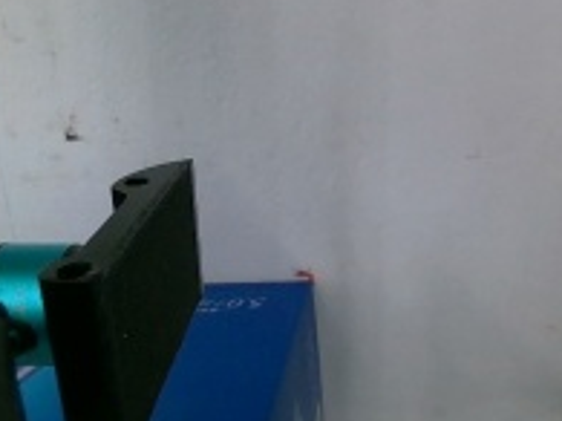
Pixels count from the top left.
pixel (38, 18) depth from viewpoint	31 cm
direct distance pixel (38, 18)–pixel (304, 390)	22 cm
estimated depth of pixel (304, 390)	28 cm
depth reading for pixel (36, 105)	32 cm
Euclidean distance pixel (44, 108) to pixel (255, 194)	11 cm
